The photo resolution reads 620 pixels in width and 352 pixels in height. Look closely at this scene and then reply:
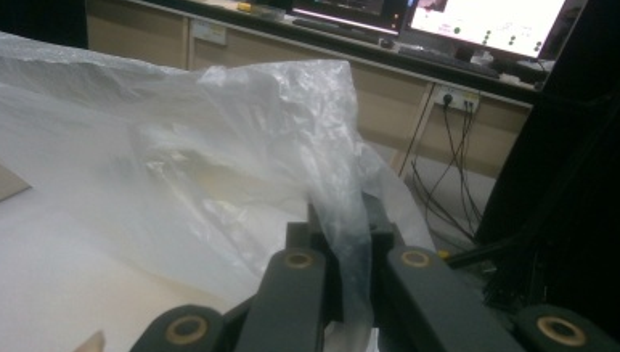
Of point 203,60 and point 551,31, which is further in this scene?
point 203,60

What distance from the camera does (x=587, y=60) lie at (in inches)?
40.48

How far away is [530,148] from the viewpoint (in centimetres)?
118.6

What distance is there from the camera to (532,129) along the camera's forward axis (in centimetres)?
116.3

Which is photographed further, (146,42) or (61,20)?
(146,42)

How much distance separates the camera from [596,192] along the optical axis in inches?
41.79

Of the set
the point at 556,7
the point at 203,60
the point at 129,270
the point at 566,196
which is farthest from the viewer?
the point at 203,60

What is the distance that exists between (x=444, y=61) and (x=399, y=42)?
35.4 centimetres

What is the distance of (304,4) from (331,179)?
6.802 feet

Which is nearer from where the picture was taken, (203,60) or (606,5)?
(606,5)

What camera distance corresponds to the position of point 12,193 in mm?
386

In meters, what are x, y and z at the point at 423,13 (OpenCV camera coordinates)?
(0.552, -0.792, 1.713)

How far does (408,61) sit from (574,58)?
1.563 feet

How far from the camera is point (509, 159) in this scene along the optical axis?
1.25 metres

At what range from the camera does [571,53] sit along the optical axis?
1.04m

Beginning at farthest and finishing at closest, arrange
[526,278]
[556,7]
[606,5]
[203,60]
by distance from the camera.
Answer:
[203,60] → [556,7] → [526,278] → [606,5]

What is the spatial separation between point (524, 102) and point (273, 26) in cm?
83.1

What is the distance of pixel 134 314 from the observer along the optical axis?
0.29m

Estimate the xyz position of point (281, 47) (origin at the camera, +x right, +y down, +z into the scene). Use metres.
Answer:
(-0.133, -0.605, 1.649)

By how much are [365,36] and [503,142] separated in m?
0.85

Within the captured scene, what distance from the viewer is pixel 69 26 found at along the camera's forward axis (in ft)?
3.96

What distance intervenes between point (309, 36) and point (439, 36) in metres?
0.89

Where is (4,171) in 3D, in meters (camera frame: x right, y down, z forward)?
(-0.328, -0.005, 0.368)
